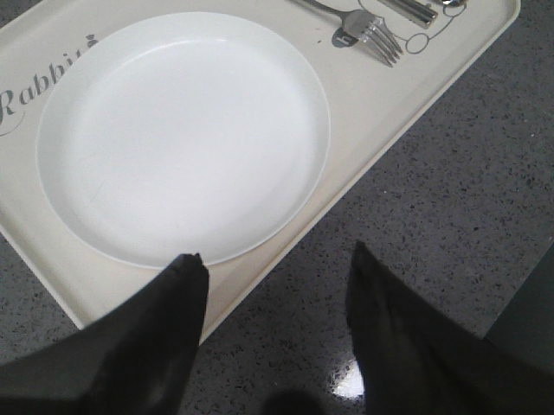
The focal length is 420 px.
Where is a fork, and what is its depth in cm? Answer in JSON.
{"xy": [366, 26], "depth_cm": 31.0}
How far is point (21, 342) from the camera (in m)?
0.238
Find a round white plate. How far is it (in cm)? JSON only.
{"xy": [183, 134], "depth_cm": 28.5}
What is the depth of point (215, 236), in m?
0.256
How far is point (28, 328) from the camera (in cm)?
24.1
